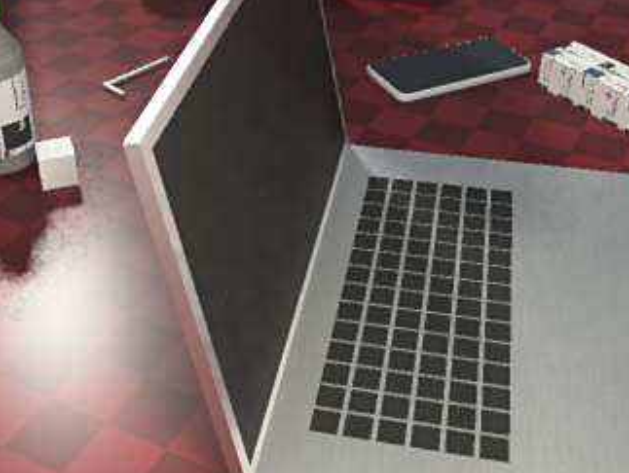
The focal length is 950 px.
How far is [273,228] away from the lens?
22.69 inches

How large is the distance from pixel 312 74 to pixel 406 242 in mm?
139

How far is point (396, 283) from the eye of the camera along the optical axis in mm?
653

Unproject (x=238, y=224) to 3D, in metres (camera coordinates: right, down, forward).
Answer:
(-0.041, -0.006, 0.513)

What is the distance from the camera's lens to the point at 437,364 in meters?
0.593

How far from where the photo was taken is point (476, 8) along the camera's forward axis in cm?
104.8

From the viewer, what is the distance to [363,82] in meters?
0.907

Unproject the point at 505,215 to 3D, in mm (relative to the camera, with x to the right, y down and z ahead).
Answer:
(142, -16, 717)

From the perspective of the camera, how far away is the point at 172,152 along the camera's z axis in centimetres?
42.7

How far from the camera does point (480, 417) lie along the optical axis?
22.12 inches

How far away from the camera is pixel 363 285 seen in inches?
25.68
